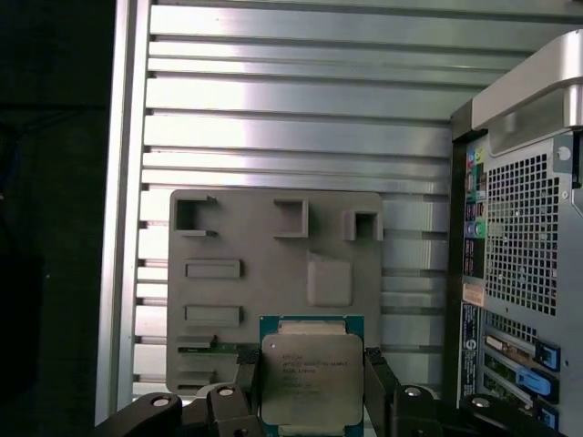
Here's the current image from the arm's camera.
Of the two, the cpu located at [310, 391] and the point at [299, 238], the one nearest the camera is the cpu located at [310, 391].
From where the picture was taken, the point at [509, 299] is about 283 mm away.
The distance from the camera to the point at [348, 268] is 233 mm.
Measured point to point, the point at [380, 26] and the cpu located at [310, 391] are 375 mm apart.
